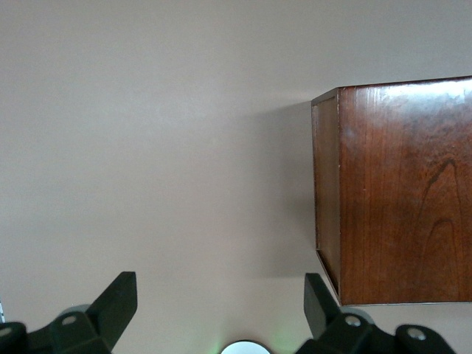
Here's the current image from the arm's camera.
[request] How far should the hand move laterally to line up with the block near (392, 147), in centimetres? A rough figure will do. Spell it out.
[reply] Right twenty-three centimetres.
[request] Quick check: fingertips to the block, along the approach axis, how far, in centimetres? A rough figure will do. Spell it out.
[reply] Twenty-five centimetres.
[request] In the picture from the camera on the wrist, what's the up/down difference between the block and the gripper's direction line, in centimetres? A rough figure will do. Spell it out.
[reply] Up nine centimetres.
